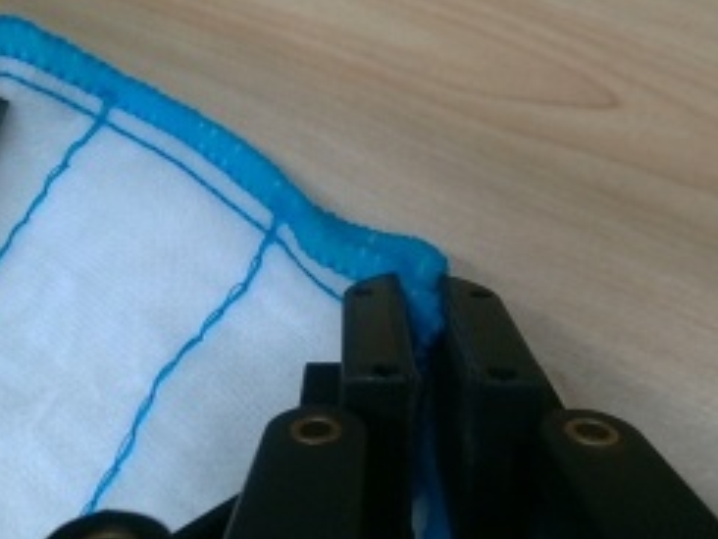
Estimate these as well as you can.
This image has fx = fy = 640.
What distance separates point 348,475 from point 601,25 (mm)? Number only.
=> 125
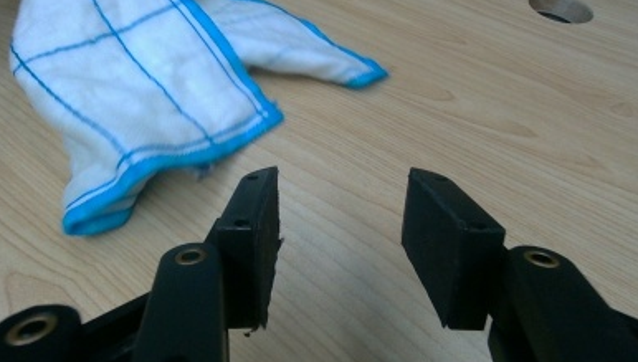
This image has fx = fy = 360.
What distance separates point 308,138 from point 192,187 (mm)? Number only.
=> 66
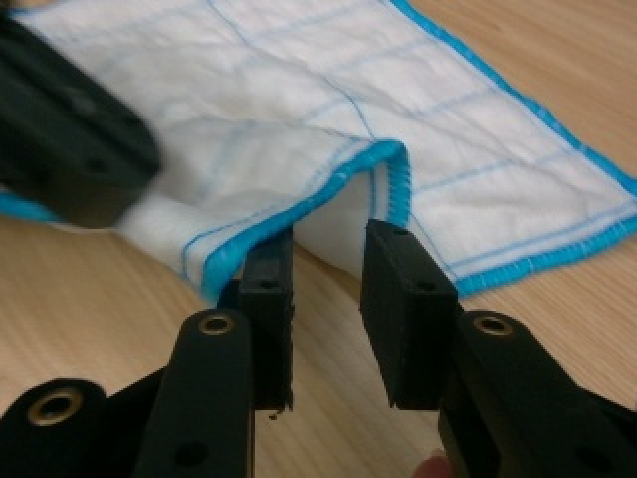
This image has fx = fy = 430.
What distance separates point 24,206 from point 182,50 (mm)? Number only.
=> 115
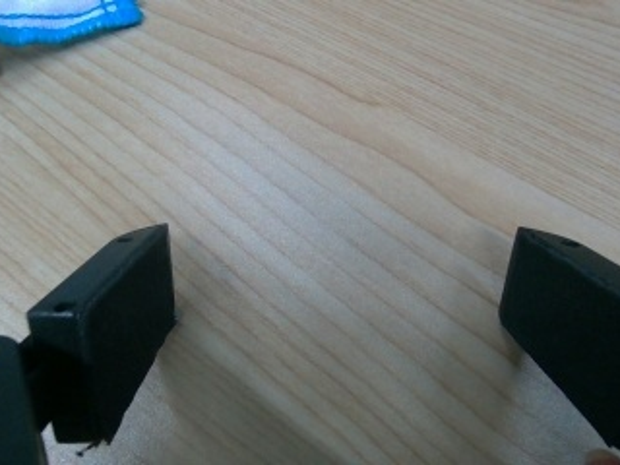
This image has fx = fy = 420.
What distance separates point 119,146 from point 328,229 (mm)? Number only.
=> 67
